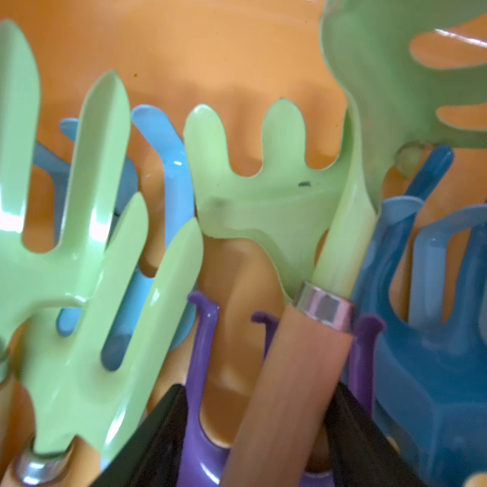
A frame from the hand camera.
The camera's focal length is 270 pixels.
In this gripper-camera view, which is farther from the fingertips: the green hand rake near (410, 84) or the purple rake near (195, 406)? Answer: The green hand rake.
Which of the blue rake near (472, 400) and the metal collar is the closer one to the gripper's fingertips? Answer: The metal collar.
